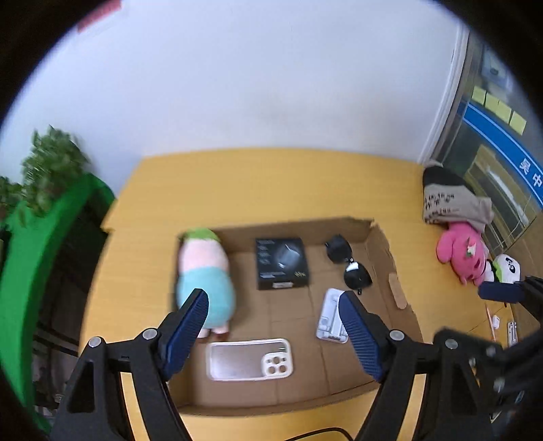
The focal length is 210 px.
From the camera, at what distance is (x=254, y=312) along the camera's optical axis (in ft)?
1.256

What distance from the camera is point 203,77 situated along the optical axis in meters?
0.505

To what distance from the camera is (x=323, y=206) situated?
57.9cm

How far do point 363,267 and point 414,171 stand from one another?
0.663 m

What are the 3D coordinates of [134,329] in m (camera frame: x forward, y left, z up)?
(0.347, 0.301, -0.207)

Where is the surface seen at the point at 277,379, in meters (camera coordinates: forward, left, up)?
(0.304, -0.008, -0.257)

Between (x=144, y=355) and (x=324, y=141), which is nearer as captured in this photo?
(x=144, y=355)

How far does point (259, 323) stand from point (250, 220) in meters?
0.265

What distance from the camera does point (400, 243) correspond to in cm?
51.1

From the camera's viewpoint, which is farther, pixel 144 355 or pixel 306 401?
pixel 306 401

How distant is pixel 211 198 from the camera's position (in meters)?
0.580

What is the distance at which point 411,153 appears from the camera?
0.780m

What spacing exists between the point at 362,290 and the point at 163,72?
2.806 ft

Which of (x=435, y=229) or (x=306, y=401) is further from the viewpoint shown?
(x=435, y=229)

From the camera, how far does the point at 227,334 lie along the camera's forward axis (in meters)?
0.351

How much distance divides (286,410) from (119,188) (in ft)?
3.646

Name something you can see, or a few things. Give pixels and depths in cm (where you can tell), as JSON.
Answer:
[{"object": "panda plush", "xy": [507, 268]}, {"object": "pink plush", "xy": [463, 251]}, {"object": "beige bag", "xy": [451, 200], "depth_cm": 50.5}, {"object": "white folding stand", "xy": [329, 315], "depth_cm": 36.9}, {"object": "clear phone case", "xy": [249, 359]}, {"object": "shallow cardboard box", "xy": [379, 244], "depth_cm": 42.8}]

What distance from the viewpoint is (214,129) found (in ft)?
2.223
